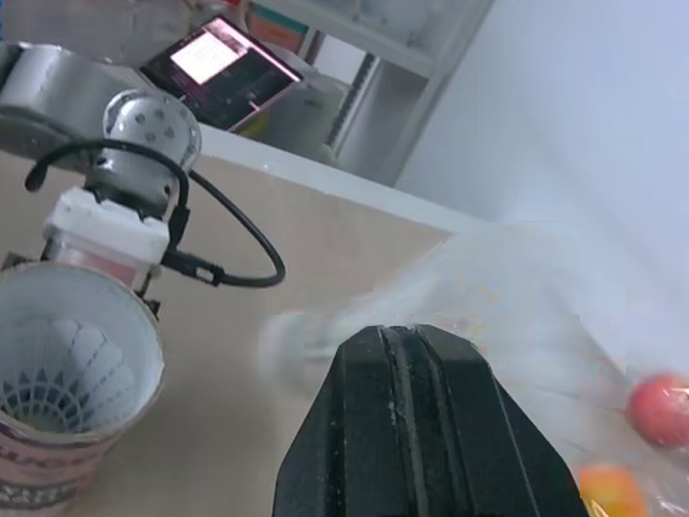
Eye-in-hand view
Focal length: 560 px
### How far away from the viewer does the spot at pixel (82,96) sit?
0.320 meters.

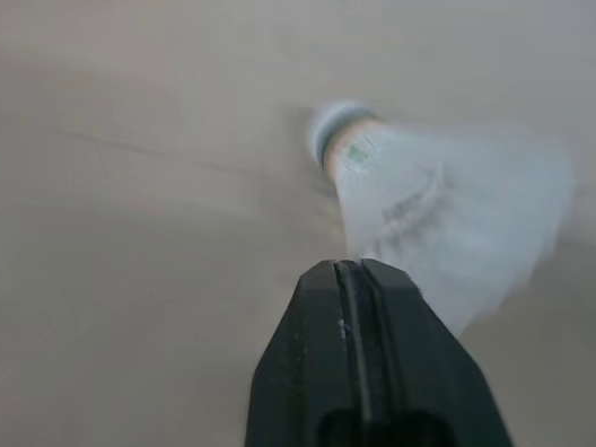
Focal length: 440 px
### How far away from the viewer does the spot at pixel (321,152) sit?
0.158 meters.

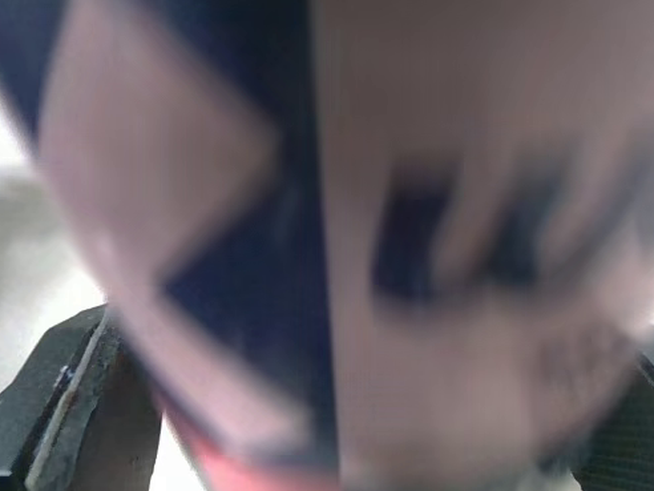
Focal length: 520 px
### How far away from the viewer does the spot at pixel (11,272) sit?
0.201 meters.

